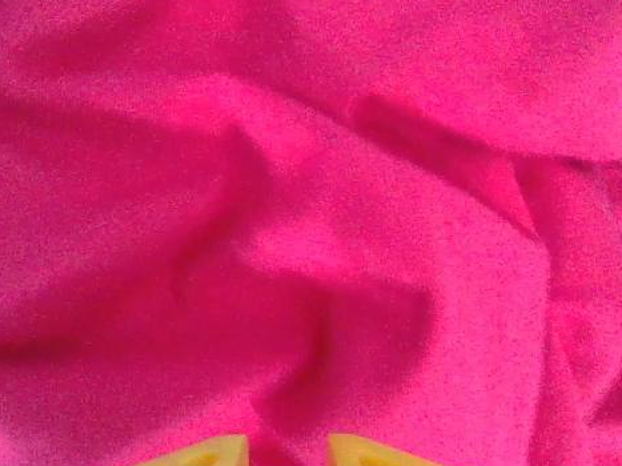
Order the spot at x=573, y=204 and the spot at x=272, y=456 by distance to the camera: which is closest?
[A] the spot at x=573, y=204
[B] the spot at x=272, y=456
B
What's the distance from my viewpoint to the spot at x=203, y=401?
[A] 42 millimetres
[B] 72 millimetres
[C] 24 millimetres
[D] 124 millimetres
D
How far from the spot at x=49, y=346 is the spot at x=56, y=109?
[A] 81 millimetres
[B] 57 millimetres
B
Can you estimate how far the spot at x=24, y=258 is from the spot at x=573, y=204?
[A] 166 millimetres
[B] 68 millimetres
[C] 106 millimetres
A
